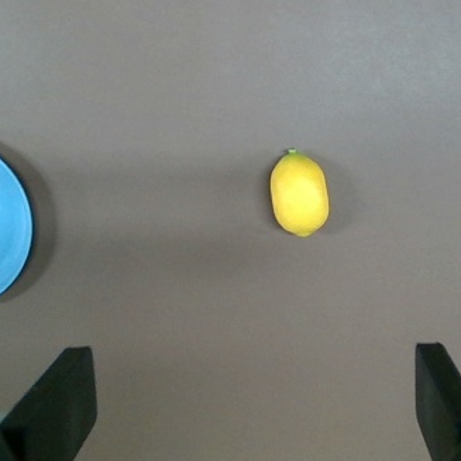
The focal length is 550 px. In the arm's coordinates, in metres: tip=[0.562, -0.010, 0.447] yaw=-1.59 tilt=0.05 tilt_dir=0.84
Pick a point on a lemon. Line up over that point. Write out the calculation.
Lemon: at (299, 196)
Going straight down, the gripper lands at: (293, 180)
Offset right in the picture ≈ 0.005 m
Offset up in the picture ≈ -0.016 m
Picture right, in the arm's axes = (cos(yaw), sin(yaw)) = (cos(-1.59), sin(-1.59)) = (-0.019, -1.000)
Picture up, in the arm's axes = (-sin(yaw), cos(yaw)) = (1.000, -0.019)
Move = offset right * picture right + offset up * picture up = 0.005 * (-0.019, -1.000) + (-0.016) * (1.000, -0.019) = (-0.016, -0.005) m
Goal = tip + move = (0.562, -0.010) + (-0.016, -0.005) = (0.546, -0.015) m
Length of the move = sqrt((-0.016)^2 + (-0.005)^2) = 0.017 m
Lined up to begin with (within 0.02 m)? 0.017 < 0.02, so yes
